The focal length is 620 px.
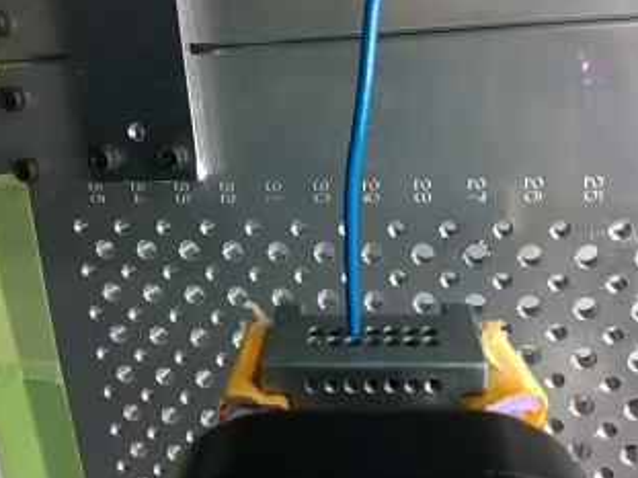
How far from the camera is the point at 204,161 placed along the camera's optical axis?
0.827 ft

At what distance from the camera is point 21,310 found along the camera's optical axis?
301mm

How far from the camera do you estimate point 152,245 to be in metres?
0.27

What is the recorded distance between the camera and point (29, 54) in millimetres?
264

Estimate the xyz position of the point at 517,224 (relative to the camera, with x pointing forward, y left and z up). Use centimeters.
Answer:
(22.3, -7.3, 0.5)

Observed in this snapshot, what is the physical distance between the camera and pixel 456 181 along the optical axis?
0.23 meters

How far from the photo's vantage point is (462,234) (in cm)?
23.0

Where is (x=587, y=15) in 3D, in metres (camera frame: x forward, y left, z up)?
(0.200, -0.088, 0.073)

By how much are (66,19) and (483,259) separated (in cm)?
18.7

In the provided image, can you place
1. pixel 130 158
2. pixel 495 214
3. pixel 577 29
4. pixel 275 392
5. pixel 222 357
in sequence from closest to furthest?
1. pixel 275 392
2. pixel 577 29
3. pixel 495 214
4. pixel 130 158
5. pixel 222 357

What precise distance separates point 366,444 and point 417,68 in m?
0.17

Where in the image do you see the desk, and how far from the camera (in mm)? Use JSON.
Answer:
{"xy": [589, 333], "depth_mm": 225}

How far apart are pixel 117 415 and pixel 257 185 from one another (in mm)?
138

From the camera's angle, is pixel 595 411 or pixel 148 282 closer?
pixel 595 411

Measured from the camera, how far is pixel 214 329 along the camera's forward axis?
273mm

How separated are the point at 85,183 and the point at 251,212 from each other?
75 mm

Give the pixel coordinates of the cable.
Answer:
[357,148]

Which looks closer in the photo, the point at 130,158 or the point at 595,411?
the point at 595,411

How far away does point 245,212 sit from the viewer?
0.834 feet
